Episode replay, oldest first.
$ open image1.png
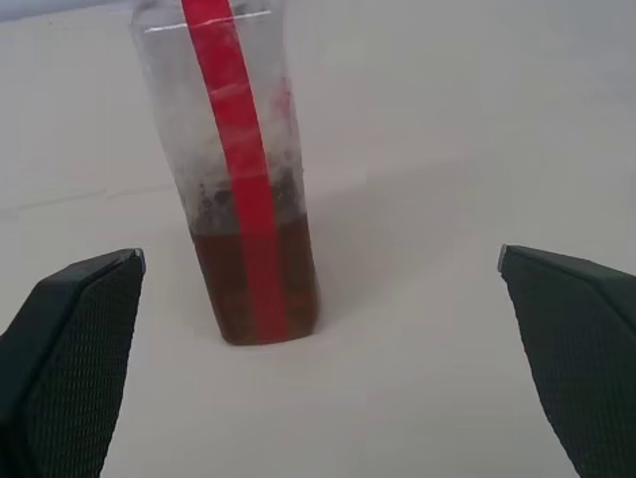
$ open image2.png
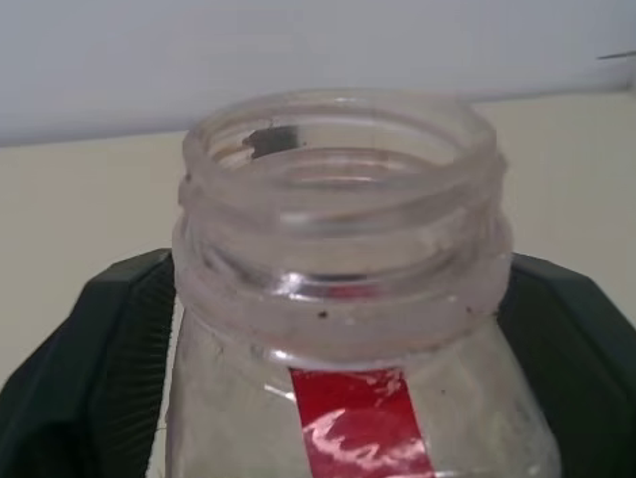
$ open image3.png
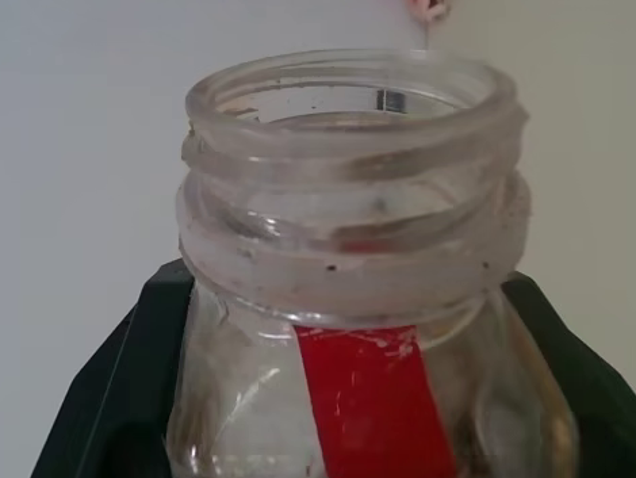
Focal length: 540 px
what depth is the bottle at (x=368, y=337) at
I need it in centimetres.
6.6 cm, roughly.
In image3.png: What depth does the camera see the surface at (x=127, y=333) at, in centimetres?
About 6.8 cm.
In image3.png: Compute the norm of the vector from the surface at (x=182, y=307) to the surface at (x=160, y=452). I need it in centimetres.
Straight line: 1.8 cm.
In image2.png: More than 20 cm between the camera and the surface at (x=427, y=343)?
No
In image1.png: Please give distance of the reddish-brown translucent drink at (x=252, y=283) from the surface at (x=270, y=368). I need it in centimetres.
About 3.3 cm.
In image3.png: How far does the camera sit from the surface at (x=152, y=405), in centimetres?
The depth is 6.1 cm.
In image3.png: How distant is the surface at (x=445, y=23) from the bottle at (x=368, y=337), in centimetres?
It's about 65.0 cm.
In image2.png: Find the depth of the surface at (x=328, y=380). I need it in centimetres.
Roughly 7.3 cm from the viewpoint.
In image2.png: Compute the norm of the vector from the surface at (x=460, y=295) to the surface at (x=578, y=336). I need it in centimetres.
Roughly 1.5 cm.
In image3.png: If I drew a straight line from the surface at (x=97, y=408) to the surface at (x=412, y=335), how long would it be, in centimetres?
Around 3.9 cm, point to point.
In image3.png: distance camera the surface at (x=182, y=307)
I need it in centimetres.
7.0 cm from the camera.
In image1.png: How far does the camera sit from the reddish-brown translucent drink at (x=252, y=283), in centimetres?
Its depth is about 19.9 cm.
